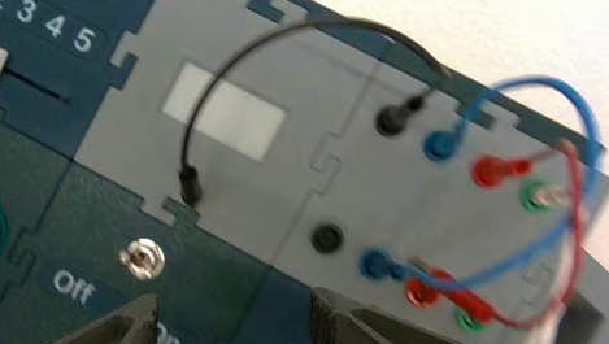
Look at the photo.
Q: From this vantage point, how far off is the surface at (190, 314)?
A: That's 23.4 cm.
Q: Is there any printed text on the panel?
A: Yes, the panel has printed text on it, including the word "Off".
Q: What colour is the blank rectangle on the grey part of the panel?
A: Off-white
Q: In this picture, how far from the camera is the point at (140, 260)?
A: Close to 23.3 cm.
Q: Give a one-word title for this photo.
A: Wiring
Q: Can you tell how far the black socket at (395, 118) is from the camera?
A: Depth: 24.5 cm.
